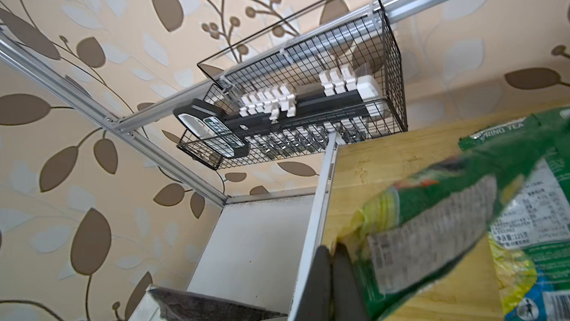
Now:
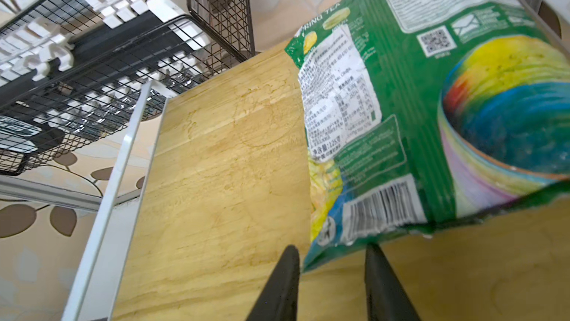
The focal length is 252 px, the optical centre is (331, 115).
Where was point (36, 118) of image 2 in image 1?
[246, 137]
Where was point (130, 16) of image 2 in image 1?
[342, 91]
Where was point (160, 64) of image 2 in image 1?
[342, 120]
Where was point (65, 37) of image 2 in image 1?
[294, 96]
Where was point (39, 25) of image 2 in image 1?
[286, 88]
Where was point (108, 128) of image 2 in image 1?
[284, 153]
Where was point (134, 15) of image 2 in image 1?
[345, 91]
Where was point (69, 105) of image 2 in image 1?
[271, 133]
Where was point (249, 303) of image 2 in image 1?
out of view
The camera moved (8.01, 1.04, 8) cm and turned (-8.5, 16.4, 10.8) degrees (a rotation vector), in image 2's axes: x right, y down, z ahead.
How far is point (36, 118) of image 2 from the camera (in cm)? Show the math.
Same point in image 1: (246, 137)
Lens distortion: small
Without the rotation = (246, 137) rotated by (8.5, -16.4, -10.8) degrees = (159, 125)
Disparity in x = 159 - 36 = 123 px
Pixels from centre = 159 - 331 = -172 px
Depth = (focal length · move right - pixels from centre · move ahead) / disparity = (252 · 8.01 - (-172) · 8) / 123 = (2018.52 - (-1376)) / 123 = 3394.52 / 123 = 27.6 cm
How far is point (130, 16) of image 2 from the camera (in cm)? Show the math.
Same point in image 1: (342, 91)
Lens distortion: small, but non-square pixels can throw off triangulation
Estimated depth ≈ 19.8 cm
